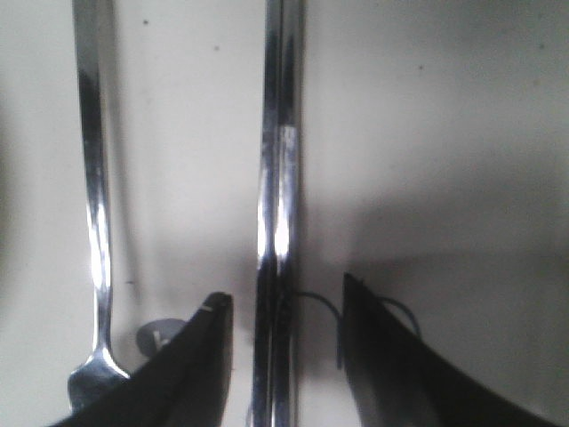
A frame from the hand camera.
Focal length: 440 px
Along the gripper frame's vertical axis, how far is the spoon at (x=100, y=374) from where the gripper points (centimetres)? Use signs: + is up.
-2.2
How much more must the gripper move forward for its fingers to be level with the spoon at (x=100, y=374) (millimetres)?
6
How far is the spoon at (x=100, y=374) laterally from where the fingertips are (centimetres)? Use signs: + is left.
5.7
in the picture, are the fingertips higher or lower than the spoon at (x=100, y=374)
higher
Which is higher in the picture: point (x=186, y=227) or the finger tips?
point (x=186, y=227)
